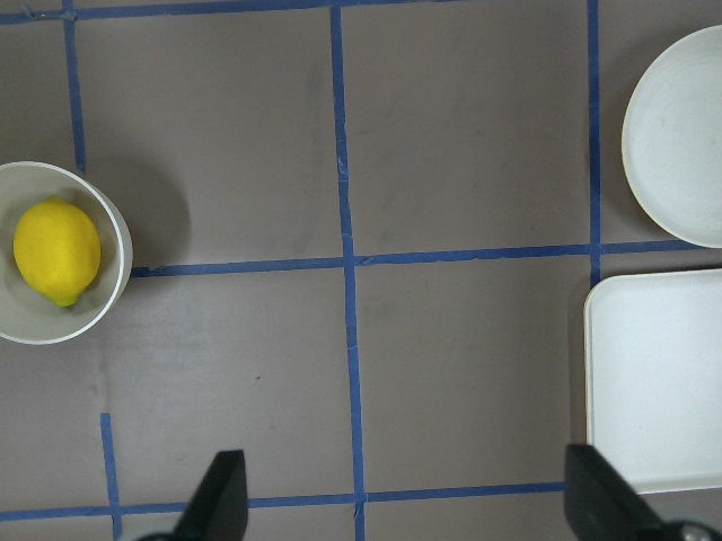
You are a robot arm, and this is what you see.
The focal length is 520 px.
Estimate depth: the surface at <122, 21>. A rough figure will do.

47 cm.

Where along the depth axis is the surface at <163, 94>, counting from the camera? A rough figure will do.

The surface at <163, 94> sits about 48 cm away.

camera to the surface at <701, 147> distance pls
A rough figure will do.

Roughly 49 cm.

